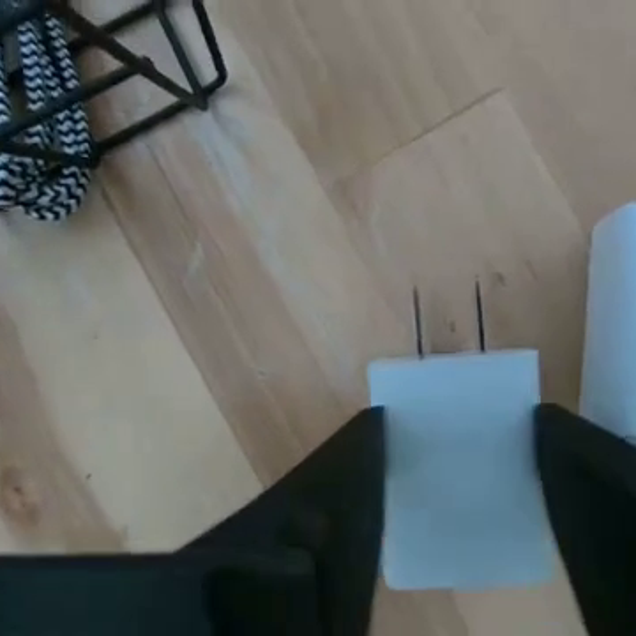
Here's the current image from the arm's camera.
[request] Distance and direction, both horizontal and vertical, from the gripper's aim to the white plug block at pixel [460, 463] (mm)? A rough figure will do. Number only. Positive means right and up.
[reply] 0, -4
